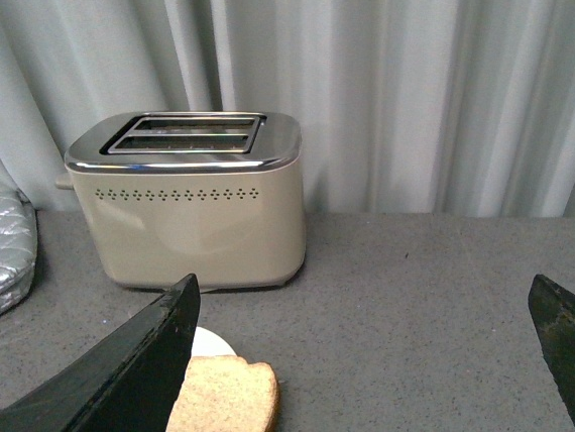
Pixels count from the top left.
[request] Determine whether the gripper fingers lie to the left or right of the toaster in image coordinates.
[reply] Right.
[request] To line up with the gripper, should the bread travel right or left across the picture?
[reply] Right.
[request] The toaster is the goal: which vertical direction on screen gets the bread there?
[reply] Up.
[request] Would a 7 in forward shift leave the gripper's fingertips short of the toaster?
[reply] Yes.
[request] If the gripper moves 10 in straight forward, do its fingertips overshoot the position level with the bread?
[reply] Yes.
